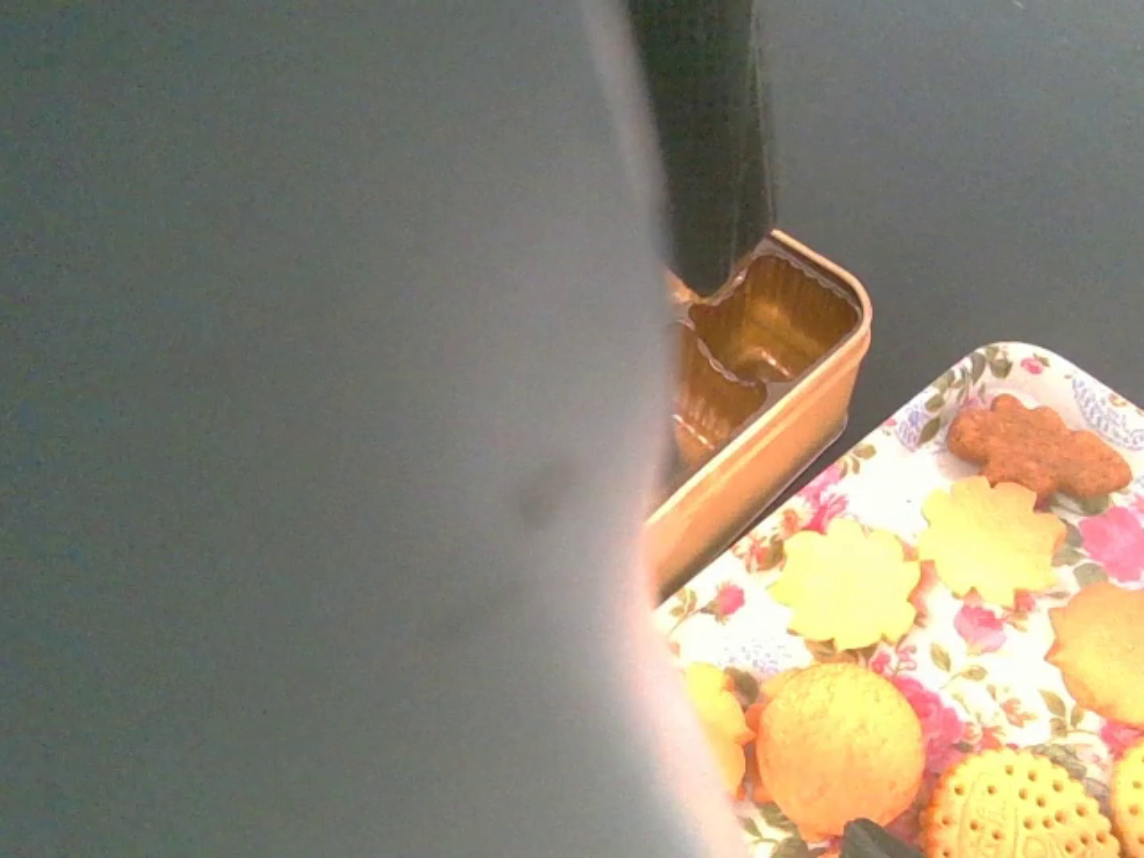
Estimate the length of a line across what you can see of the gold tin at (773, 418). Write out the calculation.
Real size ≈ 5.9 cm
Edges: (672, 408), (843, 425)
Apparent size = √((843 - 672)² + (425 - 408)²) = 172 px
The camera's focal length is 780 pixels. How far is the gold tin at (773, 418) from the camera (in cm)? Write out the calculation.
Depth = focal length × real size / apparent size = 780 × 5.9 / 172 = 26.8 cm
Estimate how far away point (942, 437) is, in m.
0.273
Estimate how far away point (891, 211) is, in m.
0.338
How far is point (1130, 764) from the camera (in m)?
0.202
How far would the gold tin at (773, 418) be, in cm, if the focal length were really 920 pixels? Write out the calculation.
Depth = focal length × real size / apparent size = 920 × 5.9 / 172 = 31.6 cm
